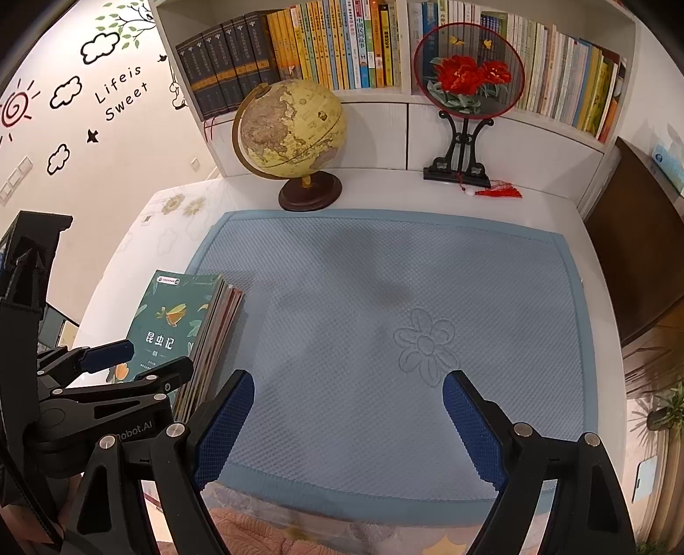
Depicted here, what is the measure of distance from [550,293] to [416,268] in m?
0.23

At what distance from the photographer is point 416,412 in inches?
11.08

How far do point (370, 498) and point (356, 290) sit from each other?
27.9 centimetres

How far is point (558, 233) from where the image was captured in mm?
409

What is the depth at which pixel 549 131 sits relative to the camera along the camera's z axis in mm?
362

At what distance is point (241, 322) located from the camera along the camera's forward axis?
0.38 meters

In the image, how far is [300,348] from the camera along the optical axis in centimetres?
35.0

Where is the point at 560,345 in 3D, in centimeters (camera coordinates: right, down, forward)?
(31.9, 9.2, 29.0)

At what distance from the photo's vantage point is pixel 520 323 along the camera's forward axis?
32.2cm

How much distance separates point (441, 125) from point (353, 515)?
2.091 ft

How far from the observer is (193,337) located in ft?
1.01

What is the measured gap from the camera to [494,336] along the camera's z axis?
1.045ft

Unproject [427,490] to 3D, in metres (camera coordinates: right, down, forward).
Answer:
(0.097, 0.240, 0.225)

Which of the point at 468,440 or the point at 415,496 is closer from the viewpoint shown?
the point at 468,440

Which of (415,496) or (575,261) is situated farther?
(575,261)

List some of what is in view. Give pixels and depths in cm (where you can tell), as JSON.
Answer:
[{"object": "bookshelf", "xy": [344, 44]}, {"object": "blue mat", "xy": [387, 319], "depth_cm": 35.6}, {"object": "globe", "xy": [296, 131], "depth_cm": 34.4}, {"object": "black stand", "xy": [458, 172], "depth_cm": 50.3}, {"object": "dark cabinet", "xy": [641, 262]}]

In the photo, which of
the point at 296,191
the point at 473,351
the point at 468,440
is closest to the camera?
the point at 468,440

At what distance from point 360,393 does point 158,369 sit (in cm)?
23.8
